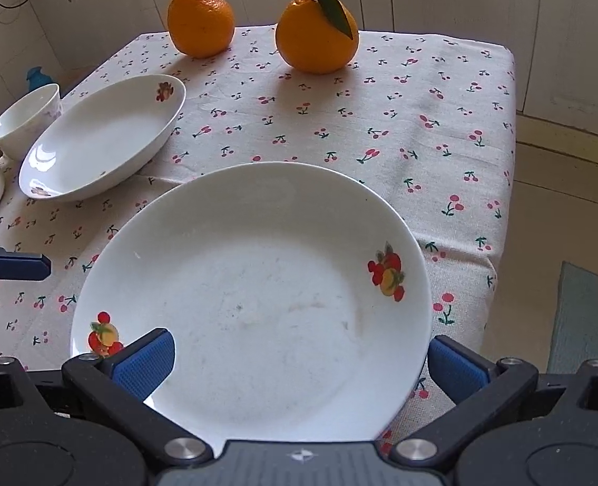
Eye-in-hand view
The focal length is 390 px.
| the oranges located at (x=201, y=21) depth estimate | 390 mm |
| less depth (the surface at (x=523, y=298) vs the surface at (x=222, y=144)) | the surface at (x=222, y=144) |
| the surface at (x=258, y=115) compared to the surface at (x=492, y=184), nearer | the surface at (x=492, y=184) |
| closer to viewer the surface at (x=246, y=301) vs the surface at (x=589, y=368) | the surface at (x=589, y=368) |
